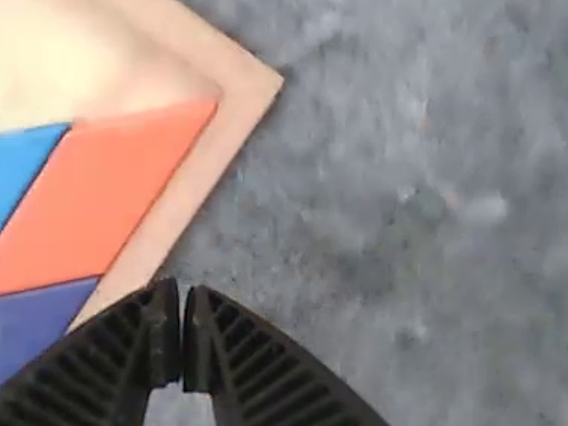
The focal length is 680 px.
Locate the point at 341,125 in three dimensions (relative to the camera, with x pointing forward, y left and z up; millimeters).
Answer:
(174, -15, 22)

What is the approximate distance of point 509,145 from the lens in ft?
0.602

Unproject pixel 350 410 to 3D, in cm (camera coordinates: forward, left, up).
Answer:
(9.7, -0.9, -2.8)

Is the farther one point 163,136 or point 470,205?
point 470,205

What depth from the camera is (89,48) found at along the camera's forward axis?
6.17 inches

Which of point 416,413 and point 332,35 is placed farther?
point 416,413

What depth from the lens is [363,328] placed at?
0.612 feet

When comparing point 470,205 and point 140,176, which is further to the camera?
point 470,205

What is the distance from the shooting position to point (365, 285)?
184mm

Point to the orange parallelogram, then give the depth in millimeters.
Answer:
[98,196], 157 millimeters

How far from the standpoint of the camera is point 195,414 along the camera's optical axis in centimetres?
18.2

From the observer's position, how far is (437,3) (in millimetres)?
173

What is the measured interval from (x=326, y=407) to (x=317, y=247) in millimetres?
83

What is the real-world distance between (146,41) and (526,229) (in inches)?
4.41

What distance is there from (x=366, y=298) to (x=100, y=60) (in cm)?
9.2

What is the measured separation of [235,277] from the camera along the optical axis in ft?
0.581

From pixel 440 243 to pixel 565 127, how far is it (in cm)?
4.5

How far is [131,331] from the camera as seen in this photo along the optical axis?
11.5 centimetres
